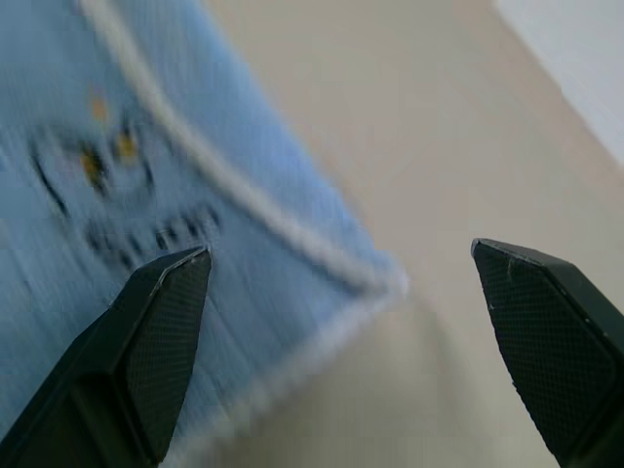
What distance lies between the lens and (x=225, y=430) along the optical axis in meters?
0.084

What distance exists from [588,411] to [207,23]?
14.2 centimetres

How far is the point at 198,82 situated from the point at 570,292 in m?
0.108

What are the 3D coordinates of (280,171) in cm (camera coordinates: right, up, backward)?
(-0.8, 1.9, -11.6)

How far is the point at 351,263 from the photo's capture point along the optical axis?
11.1 centimetres

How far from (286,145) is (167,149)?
36mm

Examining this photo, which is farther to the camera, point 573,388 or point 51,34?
point 51,34

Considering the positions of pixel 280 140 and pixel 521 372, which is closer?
pixel 521 372

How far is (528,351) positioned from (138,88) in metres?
0.116

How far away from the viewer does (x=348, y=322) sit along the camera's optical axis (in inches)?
4.24

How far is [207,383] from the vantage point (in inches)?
3.44

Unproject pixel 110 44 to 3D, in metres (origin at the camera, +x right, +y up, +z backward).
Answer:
(-0.056, 0.054, -0.108)

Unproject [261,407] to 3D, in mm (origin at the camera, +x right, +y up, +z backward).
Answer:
(-10, -40, -88)

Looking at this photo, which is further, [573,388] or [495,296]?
[495,296]

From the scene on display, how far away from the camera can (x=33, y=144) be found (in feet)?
0.305

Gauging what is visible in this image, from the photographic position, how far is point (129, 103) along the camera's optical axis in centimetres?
10.5

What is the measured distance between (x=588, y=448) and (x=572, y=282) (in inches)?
1.08

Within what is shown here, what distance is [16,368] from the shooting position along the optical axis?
0.250 feet

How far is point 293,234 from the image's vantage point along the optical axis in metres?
0.109

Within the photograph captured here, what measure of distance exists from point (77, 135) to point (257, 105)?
2.08 inches

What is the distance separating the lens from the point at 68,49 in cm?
10.5
